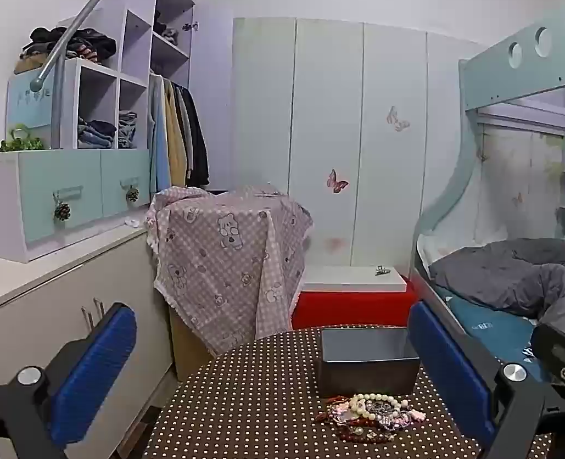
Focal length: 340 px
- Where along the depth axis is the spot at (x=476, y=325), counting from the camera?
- 1141 mm.
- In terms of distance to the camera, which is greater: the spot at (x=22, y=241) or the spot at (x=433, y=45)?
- The spot at (x=433, y=45).
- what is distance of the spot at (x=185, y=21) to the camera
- 1659 mm.
